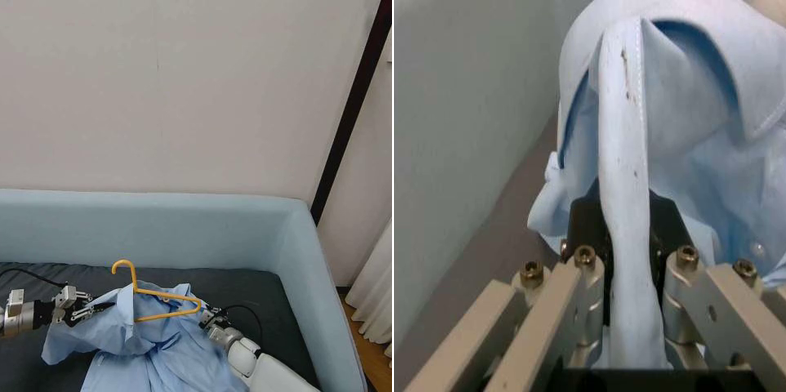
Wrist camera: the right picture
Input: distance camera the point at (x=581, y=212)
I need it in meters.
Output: 0.116 m.
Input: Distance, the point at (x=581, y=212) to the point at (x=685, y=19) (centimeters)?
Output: 8.4 cm.
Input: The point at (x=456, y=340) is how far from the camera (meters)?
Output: 0.067 m.
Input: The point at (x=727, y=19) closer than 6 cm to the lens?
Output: Nope.
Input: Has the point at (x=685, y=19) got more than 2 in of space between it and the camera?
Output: Yep.
